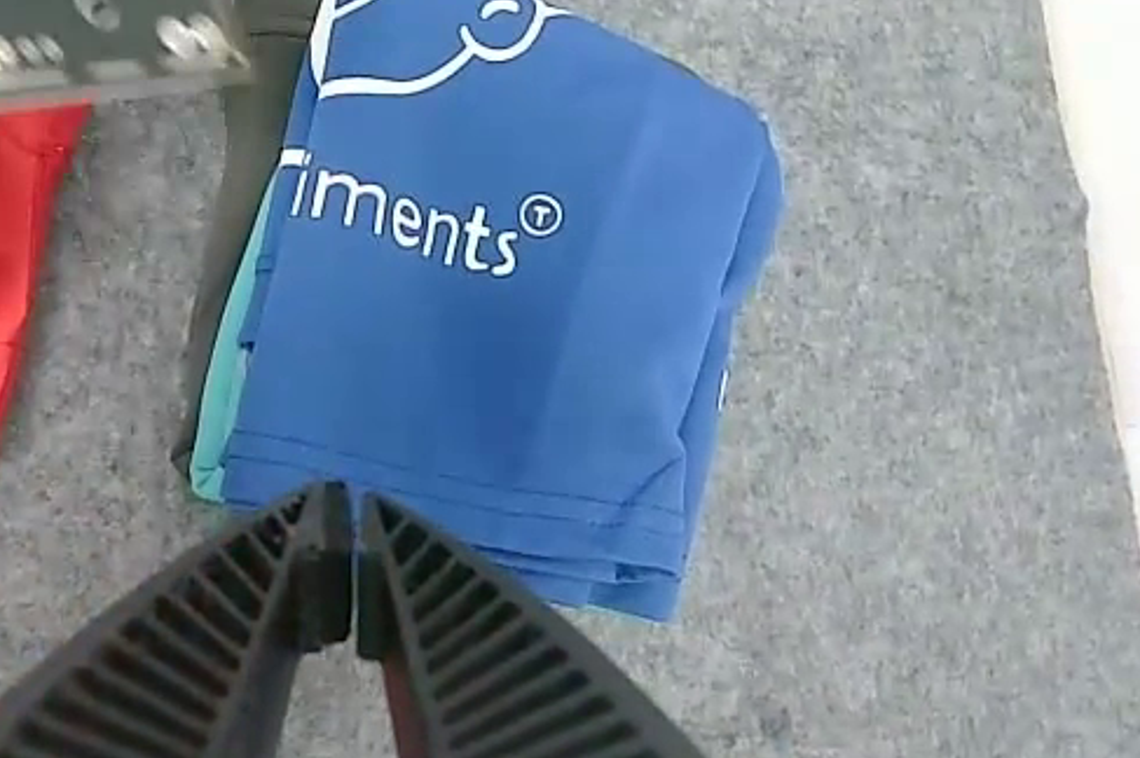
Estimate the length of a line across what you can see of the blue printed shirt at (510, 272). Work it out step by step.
True span ≈ 13.9 cm
Opposite edges: (266, 201), (731, 337)
Apparent span = √((731 − 266)² + (337 − 201)²) = 484 px
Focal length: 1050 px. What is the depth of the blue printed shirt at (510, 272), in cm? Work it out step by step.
Depth = focal length × true span ÷ apparent span = 1050 × 13.9 ÷ 484 = 30.2 cm
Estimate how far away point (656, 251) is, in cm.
30.0
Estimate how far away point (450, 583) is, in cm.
11.6
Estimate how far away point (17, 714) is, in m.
0.088
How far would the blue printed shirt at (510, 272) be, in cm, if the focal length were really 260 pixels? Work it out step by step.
Depth = focal length × true span ÷ apparent span = 260 × 13.9 ÷ 484 = 7.5 cm
